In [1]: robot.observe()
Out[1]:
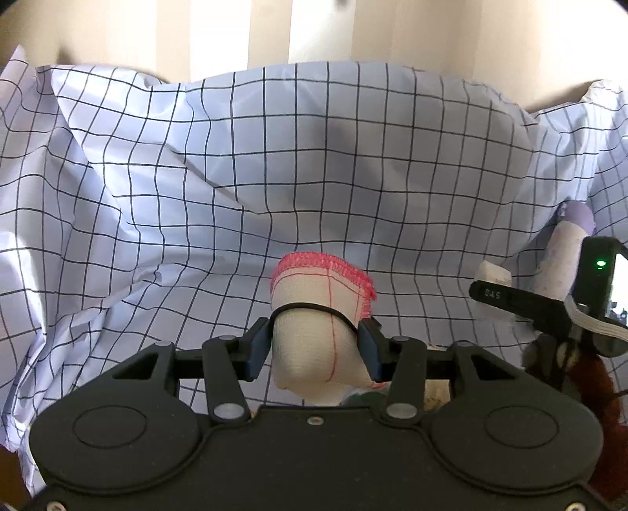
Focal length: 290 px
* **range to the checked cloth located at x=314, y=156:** 310 mm
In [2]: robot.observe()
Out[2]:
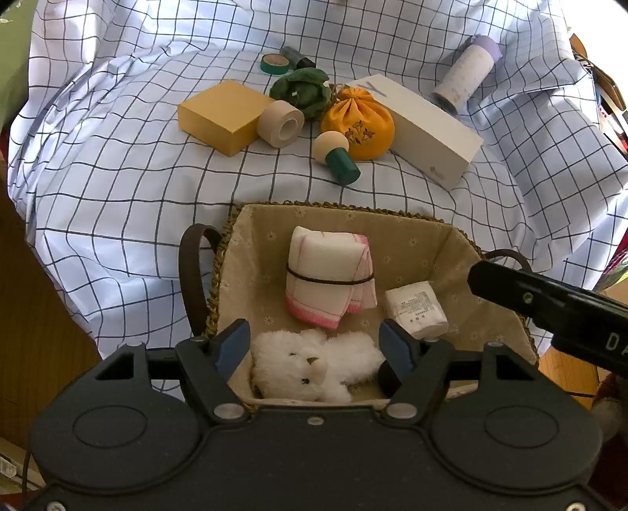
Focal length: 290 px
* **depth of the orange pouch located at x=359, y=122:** 277 mm
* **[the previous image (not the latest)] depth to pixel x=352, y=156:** 312 mm
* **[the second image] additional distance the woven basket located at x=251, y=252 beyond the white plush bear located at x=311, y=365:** 50 mm
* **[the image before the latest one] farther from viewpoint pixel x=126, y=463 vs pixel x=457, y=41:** pixel x=457, y=41
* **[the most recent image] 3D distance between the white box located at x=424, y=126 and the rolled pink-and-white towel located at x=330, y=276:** 208 mm
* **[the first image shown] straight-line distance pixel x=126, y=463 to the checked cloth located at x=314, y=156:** 314 mm
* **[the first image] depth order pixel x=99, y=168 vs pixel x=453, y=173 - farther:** pixel x=453, y=173
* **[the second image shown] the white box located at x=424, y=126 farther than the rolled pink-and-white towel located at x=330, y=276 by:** 64 mm
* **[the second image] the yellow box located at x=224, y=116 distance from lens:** 260 mm
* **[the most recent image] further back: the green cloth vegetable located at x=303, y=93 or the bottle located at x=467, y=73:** the bottle
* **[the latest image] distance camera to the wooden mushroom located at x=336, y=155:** 266 mm
